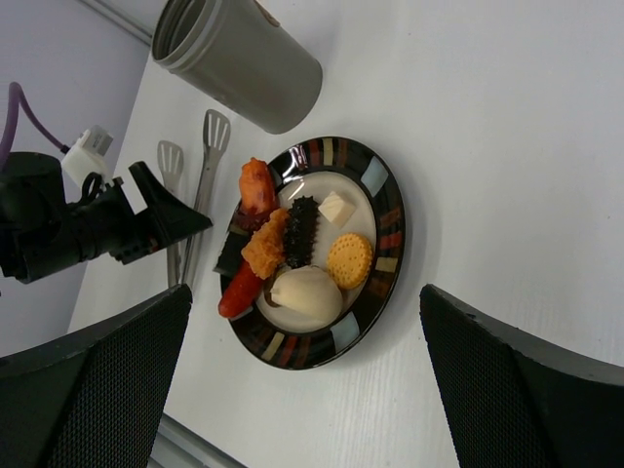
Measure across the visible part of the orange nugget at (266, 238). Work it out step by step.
Real size ≈ 3.2 cm
Edges: (258, 231), (283, 252)
Size in the image = sqrt((283 - 258)^2 + (252 - 231)^2) = 33 px
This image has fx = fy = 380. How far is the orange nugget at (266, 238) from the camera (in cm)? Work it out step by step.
Distance from the camera = focal length * real size / size in the image = 380 * 3.2 / 33 = 36.8 cm
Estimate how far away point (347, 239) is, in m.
0.332
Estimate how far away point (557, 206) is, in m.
0.256
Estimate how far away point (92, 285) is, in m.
0.714
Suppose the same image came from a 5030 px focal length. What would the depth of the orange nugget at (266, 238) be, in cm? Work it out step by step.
Distance from the camera = focal length * real size / size in the image = 5030 * 3.2 / 33 = 487.8 cm
